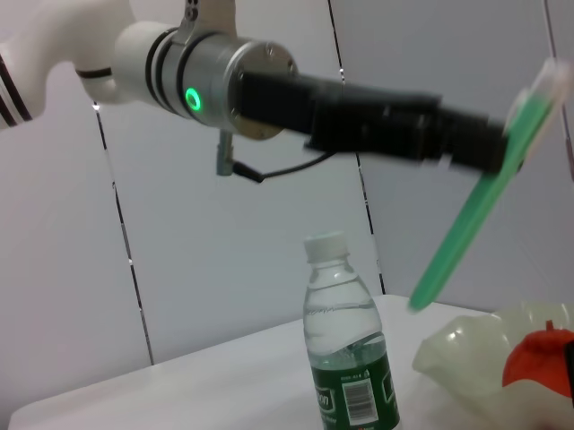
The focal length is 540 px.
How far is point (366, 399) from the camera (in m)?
0.394
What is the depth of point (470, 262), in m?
0.756
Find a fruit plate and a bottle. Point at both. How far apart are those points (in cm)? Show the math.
Fruit plate: at (463, 357), depth ~ 50.9 cm
Bottle: at (342, 320), depth ~ 40.1 cm
Gap across the image ~ 13.4 cm
Depth gap = 50.9 - 40.1 = 10.8 cm
Straight-line distance = sqrt(gap across the image**2 + depth gap**2) = sqrt(13.4**2 + 10.8**2) = 17.2 cm
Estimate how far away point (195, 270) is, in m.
0.848
